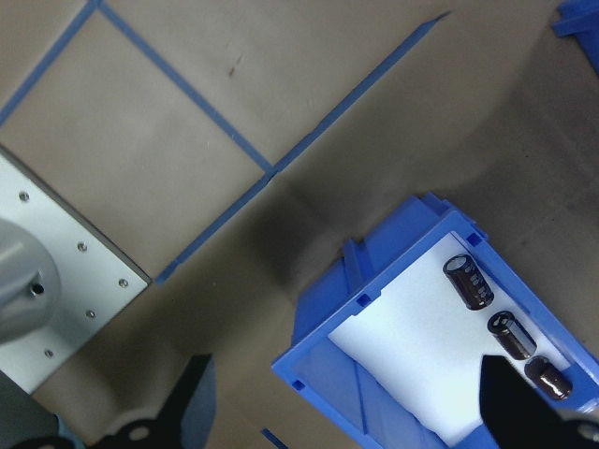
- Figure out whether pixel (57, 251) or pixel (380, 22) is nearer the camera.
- Comparing pixel (380, 22) and pixel (57, 251), the smaller distance from the camera belongs to pixel (380, 22).
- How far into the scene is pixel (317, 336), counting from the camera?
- In camera coordinates, pixel (317, 336) has a depth of 35.7 centimeters.
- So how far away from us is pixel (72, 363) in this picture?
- Pixel (72, 363) has a depth from the camera of 52.9 centimeters.
